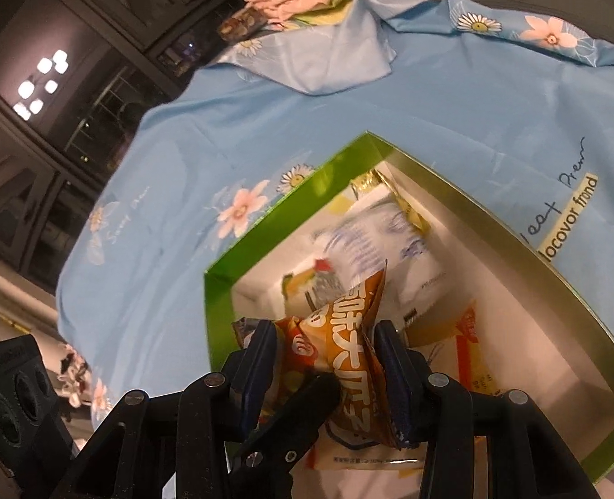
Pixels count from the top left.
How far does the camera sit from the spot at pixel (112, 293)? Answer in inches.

~22.8 in

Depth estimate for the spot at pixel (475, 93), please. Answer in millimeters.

~264 mm

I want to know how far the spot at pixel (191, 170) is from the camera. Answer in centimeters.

~55.2 cm

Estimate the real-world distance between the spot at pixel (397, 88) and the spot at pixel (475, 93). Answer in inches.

~5.4 in

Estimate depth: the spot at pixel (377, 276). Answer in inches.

~4.6 in

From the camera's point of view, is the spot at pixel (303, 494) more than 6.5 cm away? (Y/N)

Y

